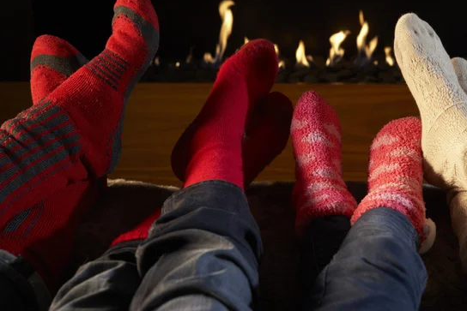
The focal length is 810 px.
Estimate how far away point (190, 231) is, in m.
0.939
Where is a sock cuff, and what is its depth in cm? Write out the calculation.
Pixel: (395, 205)
Opposite edges: (361, 201), (425, 213)
Size in pixels = √((425 - 361)² + (213 - 201)²) = 65 px
True size ≈ 8.5 cm
Depth = focal length × true size / size in pixels = 810 × 8.5 / 65 = 105.9 cm
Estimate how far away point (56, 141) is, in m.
1.125
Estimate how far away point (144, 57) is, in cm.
137.3
